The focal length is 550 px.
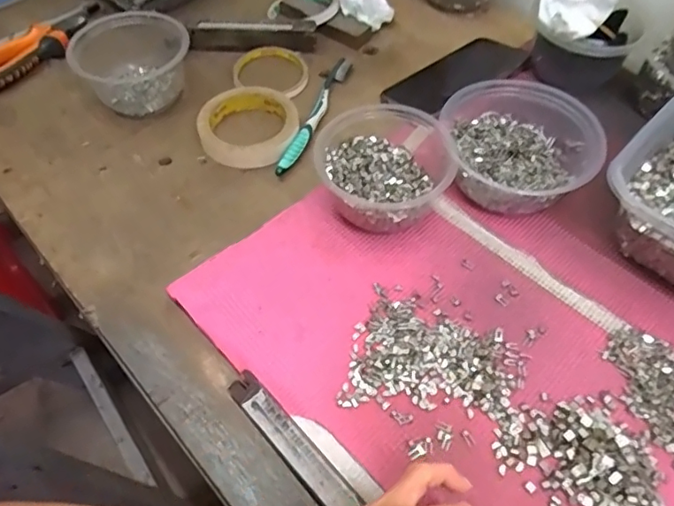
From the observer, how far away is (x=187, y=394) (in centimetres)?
40.5

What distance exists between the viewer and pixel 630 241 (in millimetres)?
437

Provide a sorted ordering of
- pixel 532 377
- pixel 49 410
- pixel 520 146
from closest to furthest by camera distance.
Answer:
pixel 532 377, pixel 520 146, pixel 49 410

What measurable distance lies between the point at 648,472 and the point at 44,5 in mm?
774

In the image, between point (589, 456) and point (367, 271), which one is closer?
point (589, 456)

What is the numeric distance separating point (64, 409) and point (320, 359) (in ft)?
2.96

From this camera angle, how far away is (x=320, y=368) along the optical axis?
401 mm

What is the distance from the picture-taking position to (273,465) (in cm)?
37.3

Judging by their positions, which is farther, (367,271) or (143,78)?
(143,78)

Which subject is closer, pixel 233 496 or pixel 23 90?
pixel 233 496

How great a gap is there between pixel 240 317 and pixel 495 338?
0.20 metres

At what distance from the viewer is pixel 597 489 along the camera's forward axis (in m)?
0.35

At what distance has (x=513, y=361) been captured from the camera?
405 millimetres

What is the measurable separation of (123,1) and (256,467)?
56.1 cm

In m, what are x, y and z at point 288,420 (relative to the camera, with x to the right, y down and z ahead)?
(-0.033, 0.113, 0.373)

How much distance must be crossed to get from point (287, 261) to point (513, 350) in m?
0.19

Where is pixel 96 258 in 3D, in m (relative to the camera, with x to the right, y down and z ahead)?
(-0.205, 0.005, 0.470)

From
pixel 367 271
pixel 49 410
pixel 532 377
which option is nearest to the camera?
pixel 532 377

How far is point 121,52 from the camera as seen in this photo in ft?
1.93

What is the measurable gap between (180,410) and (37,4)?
0.56 metres

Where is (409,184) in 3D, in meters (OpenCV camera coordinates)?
(0.062, -0.059, 0.472)

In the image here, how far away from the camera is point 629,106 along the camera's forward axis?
1.893 ft

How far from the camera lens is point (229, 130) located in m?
0.58
